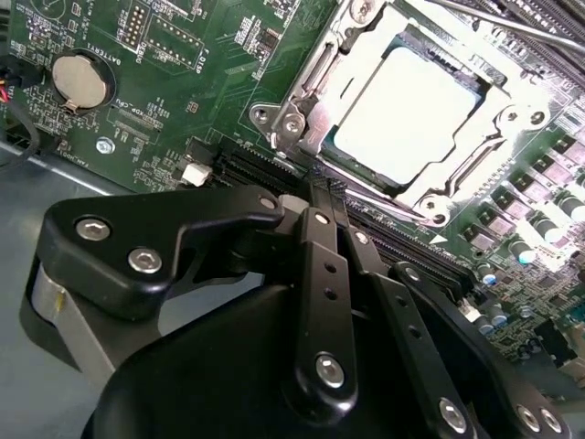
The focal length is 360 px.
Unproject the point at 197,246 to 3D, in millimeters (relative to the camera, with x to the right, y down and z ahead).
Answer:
(-24, 7, 93)

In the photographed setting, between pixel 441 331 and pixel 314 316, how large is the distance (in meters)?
0.05

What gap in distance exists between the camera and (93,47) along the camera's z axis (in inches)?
5.31

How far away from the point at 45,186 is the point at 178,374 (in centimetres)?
13.1

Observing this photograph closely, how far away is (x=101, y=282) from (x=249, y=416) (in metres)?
0.04

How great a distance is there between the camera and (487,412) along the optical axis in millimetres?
80

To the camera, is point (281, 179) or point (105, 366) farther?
point (281, 179)

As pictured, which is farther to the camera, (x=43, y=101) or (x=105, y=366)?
(x=43, y=101)

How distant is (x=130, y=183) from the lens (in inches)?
6.53

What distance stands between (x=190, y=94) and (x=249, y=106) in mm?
23

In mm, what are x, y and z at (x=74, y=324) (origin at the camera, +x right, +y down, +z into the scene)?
(-41, 20, 69)

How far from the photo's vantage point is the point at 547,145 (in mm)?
148

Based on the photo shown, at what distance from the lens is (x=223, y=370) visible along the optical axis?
6.2cm

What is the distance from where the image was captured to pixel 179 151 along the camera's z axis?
0.513ft

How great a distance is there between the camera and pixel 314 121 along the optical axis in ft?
0.46

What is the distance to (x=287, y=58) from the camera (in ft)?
0.44

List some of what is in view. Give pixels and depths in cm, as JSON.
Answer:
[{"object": "coin battery", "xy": [82, 80], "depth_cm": 13.6}]

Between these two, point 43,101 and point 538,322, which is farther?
point 538,322
